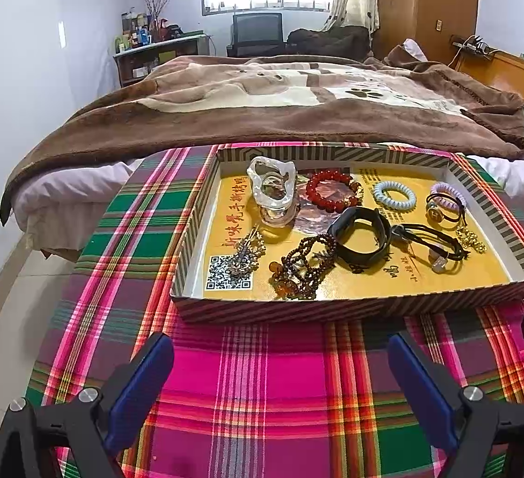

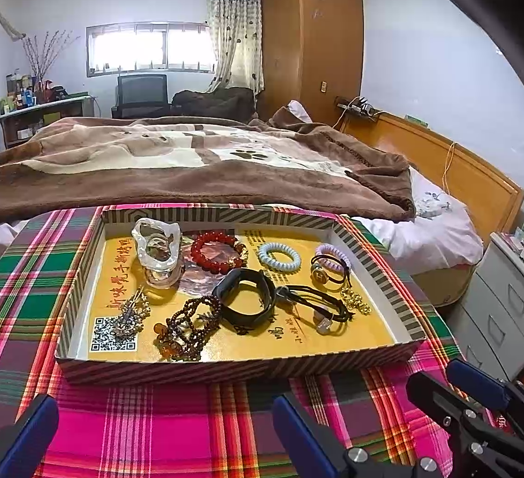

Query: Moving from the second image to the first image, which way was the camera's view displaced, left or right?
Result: Left.
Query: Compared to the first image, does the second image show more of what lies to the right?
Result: Yes.
